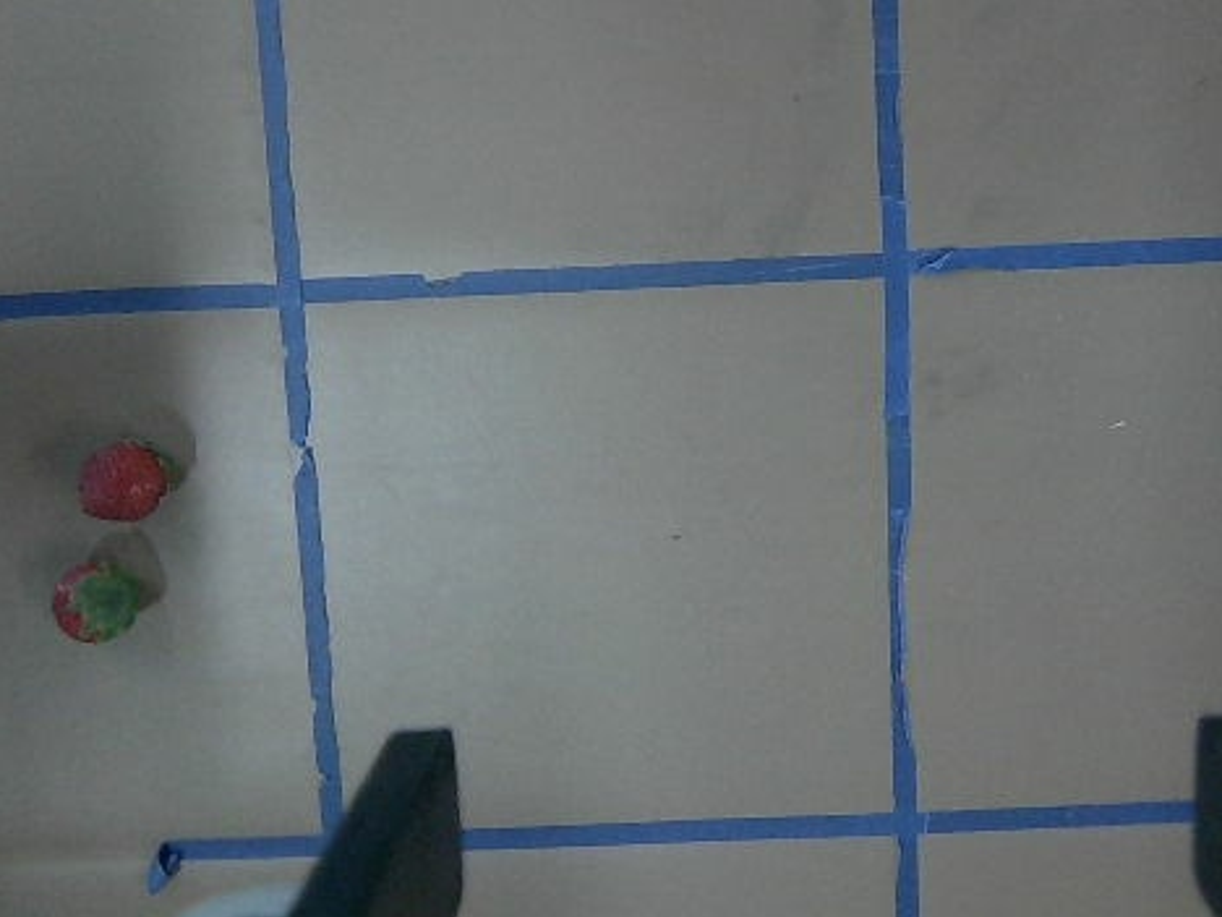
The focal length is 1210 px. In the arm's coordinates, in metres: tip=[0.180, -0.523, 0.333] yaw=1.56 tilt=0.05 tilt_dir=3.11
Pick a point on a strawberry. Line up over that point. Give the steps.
Strawberry: at (129, 479)
Going straight down, the gripper lands at: (765, 416)
Gap right in the image ≈ -0.247 m
Gap up in the image ≈ -0.016 m
Image right, in the arm's axes = (cos(yaw), sin(yaw)) = (cos(1.56), sin(1.56)) = (0.011, 1.000)
Image up, in the arm's axes = (-sin(yaw), cos(yaw)) = (-1.000, 0.011)
Move = gap right · image right + gap up · image up = -0.247 · (0.011, 1.000) + (-0.016) · (-1.000, 0.011) = (0.013, -0.247) m
Target = tip + move = (0.180, -0.523) + (0.013, -0.247) = (0.193, -0.770) m
Distance to move = √(0.013² + (-0.247)²) = 0.247 m
Lined up before the move (within 0.02 m)? 0.247 ≥ 0.02, so no
